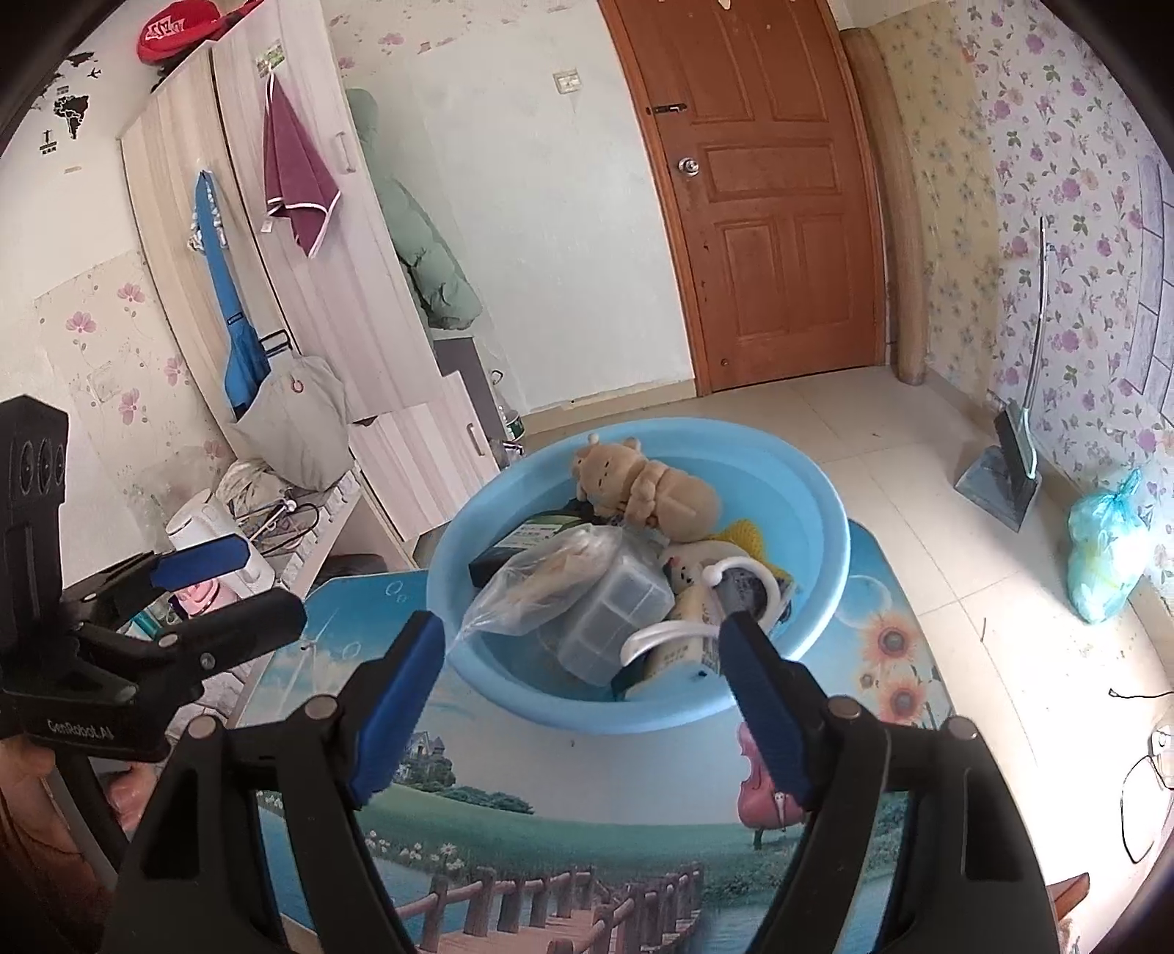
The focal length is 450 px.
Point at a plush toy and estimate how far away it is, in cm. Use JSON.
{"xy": [617, 478], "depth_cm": 29.9}
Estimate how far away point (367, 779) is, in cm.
6.1
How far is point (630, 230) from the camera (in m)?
1.35
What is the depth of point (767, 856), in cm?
16.0
